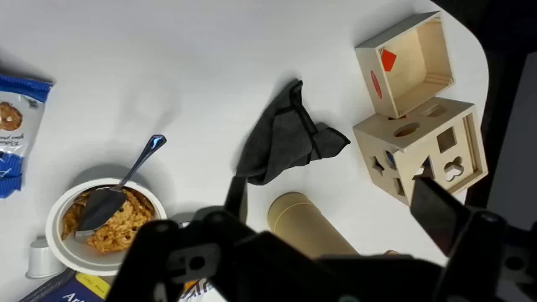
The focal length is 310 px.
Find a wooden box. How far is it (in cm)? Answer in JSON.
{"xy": [401, 87], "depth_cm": 58.7}
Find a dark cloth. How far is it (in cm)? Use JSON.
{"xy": [290, 141], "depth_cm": 50.4}
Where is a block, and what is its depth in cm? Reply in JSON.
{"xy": [426, 144], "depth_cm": 48.6}
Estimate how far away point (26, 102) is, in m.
0.391
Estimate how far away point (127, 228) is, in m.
0.473
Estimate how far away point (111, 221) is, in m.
0.463
